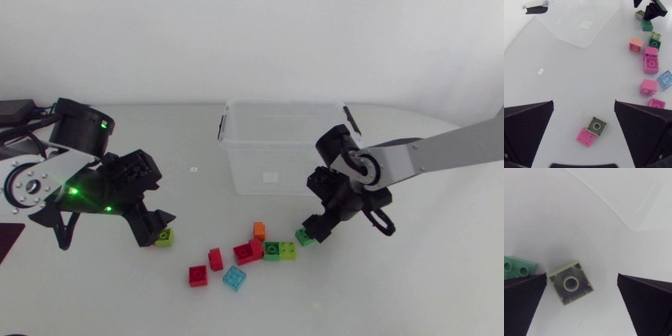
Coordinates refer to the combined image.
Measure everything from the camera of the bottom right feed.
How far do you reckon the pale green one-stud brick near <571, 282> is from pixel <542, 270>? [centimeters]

4

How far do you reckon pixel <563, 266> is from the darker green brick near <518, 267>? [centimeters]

4

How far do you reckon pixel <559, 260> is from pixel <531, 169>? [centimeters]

12

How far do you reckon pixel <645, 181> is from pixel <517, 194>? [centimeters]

19

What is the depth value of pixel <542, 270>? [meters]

0.11

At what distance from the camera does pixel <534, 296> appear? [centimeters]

8

